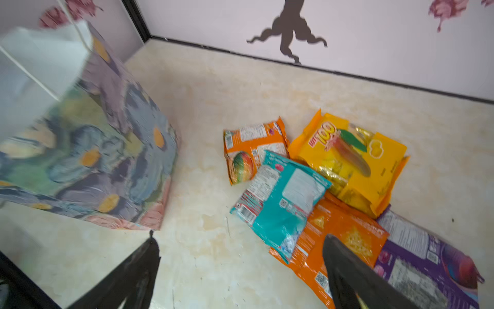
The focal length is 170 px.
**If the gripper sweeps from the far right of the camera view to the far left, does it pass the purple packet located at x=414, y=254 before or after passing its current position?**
before

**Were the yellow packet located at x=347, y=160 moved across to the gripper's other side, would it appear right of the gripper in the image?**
no

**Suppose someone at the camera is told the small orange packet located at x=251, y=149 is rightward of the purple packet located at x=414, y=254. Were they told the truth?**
no

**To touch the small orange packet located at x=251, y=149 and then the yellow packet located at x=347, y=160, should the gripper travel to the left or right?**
right

